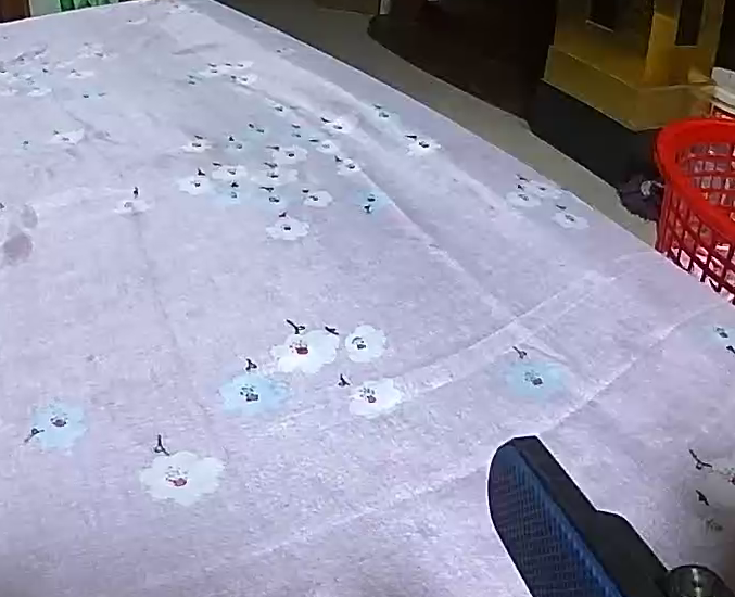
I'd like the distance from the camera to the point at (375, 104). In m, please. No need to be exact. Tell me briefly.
Roughly 0.46 m.
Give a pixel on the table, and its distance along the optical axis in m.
(113, 235), 0.31 m
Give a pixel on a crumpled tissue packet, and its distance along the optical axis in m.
There isn't a crumpled tissue packet in this view.
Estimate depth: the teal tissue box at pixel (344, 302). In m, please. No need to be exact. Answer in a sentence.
I can't spot any teal tissue box.
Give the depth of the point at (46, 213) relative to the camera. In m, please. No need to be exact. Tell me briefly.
Looks like 0.33 m.
